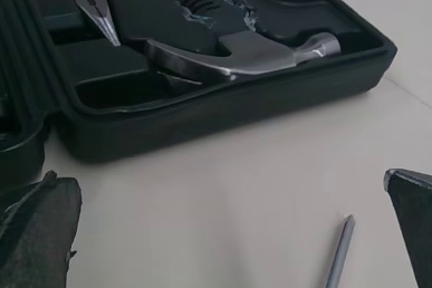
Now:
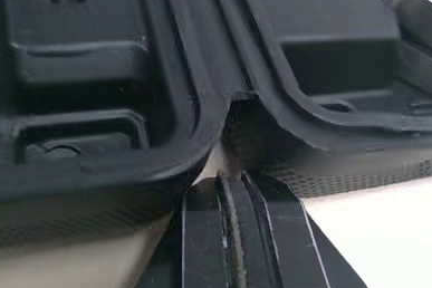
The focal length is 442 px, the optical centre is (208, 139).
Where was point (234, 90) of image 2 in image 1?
[50, 109]
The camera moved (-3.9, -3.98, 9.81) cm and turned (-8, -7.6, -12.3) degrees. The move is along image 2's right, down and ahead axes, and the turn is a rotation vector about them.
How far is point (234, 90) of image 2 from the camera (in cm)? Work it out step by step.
Match in image 1: (50, 109)
Lens distortion: small
Without the rotation = (50, 109) rotated by (8, 7.6, 12.3) degrees = (127, 22)
Disparity in x = 127 - 234 = -107 px
Pixels from centre = 127 - 208 = -81 px
Depth = (focal length * move right - pixels from centre * move ahead) / disparity = (442 * (-3.9) - (-81) * 9.81) / (-107) = (-1723.8 - (-794.61)) / (-107) = -929.19 / (-107) = 8.7 cm
